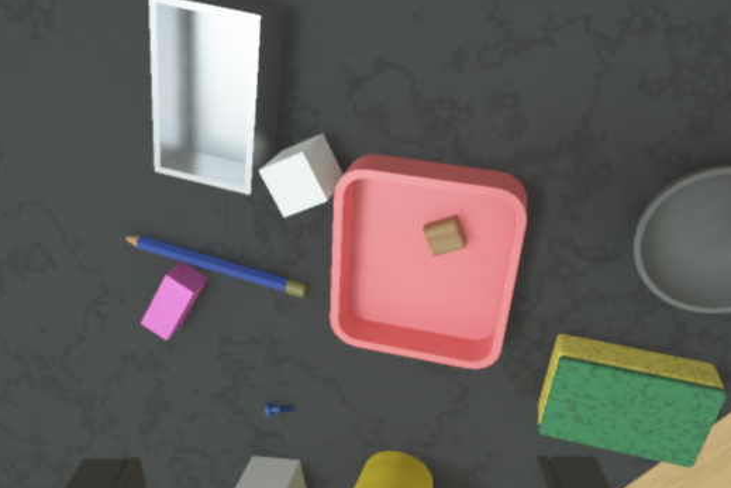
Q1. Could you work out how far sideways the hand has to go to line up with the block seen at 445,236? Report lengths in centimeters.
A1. Estimate: 4.9 cm to the right.

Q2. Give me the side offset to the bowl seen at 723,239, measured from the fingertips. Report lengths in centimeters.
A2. 20.0 cm to the right, more or less.

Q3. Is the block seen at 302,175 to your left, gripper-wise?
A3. yes

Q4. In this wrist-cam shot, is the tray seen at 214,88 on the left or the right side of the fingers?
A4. Looks like left.

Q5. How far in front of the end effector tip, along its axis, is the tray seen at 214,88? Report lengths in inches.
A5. The tray seen at 214,88: 10.3 in.

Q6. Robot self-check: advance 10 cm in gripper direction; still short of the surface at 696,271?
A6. yes

